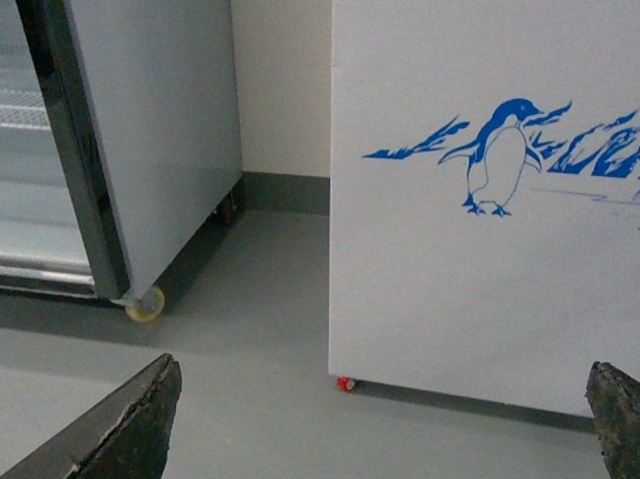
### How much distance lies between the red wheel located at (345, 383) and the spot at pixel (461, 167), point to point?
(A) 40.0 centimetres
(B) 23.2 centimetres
A

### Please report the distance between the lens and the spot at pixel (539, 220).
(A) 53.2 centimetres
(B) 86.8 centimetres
A

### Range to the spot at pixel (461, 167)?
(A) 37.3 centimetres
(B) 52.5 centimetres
B

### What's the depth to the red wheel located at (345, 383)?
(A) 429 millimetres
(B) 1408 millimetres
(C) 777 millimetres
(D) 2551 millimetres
C

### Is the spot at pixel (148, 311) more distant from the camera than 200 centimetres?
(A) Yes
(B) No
B

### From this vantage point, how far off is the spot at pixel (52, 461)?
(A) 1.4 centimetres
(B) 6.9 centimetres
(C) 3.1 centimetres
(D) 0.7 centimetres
B

